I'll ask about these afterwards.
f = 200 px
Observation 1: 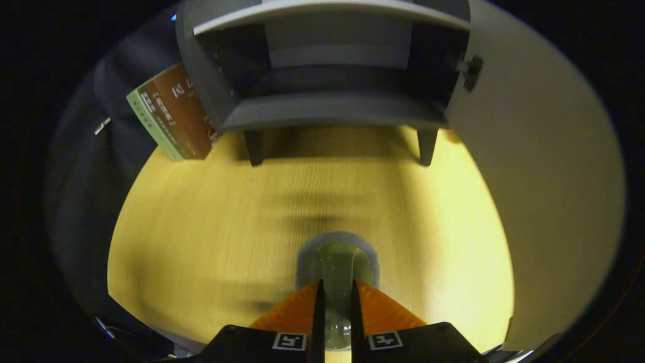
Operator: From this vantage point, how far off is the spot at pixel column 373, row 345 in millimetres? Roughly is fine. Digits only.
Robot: 51
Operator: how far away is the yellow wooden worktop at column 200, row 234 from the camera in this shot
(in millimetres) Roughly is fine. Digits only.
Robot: 271
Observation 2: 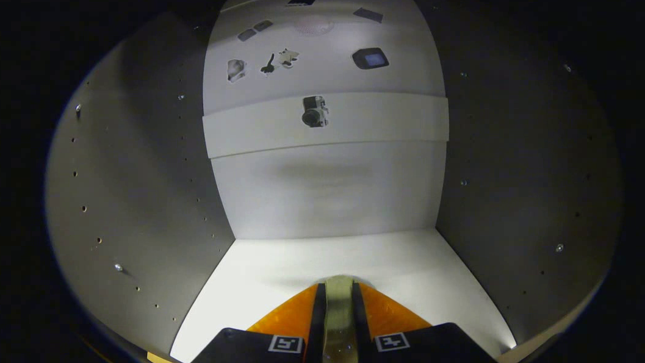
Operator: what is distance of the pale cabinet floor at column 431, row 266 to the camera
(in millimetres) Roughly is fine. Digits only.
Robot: 193
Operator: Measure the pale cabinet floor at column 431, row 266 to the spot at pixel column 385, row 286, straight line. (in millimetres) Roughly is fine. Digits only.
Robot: 68
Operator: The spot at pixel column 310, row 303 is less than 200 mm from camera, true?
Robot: Yes.
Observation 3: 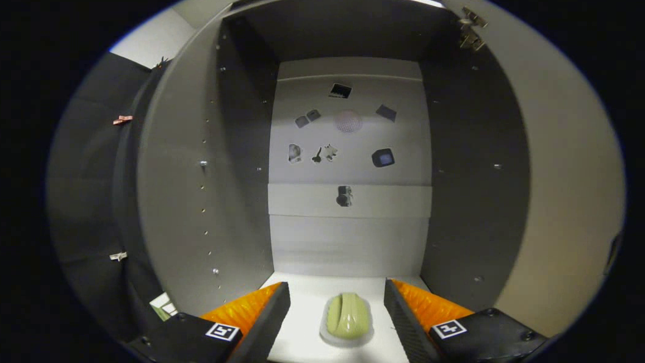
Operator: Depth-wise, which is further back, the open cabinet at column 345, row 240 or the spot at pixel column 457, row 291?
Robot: open cabinet at column 345, row 240
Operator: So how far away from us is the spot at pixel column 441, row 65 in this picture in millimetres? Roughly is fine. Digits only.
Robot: 267
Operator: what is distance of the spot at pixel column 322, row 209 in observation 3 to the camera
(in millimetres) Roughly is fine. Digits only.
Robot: 394
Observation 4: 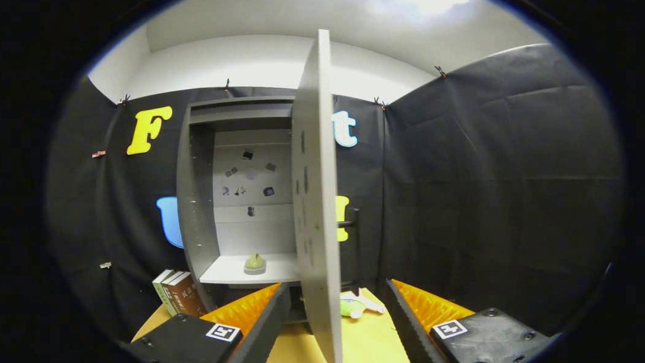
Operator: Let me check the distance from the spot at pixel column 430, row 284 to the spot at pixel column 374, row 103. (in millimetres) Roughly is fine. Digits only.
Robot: 1384
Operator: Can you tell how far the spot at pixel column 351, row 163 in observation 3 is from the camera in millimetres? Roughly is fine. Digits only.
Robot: 393
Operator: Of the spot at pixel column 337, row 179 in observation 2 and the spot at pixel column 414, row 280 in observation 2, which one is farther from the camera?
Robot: spot at pixel column 337, row 179 in observation 2
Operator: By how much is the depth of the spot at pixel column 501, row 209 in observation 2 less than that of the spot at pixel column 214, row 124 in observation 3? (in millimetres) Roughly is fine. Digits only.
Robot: 111
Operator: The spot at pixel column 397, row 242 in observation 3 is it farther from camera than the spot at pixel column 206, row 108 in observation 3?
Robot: Yes.
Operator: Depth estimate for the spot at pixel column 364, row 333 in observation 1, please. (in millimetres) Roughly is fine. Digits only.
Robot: 65
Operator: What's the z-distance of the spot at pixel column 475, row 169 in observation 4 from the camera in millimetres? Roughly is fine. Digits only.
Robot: 681
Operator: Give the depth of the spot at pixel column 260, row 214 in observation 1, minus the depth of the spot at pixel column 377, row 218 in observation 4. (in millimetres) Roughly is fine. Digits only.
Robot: -921
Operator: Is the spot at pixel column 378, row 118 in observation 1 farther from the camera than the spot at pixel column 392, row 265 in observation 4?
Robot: No.
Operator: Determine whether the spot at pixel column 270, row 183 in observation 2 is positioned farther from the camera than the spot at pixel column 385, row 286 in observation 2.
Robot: Yes.
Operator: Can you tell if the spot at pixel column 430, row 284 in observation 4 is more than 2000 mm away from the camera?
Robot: No.
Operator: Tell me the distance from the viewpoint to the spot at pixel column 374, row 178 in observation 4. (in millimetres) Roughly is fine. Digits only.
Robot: 1222
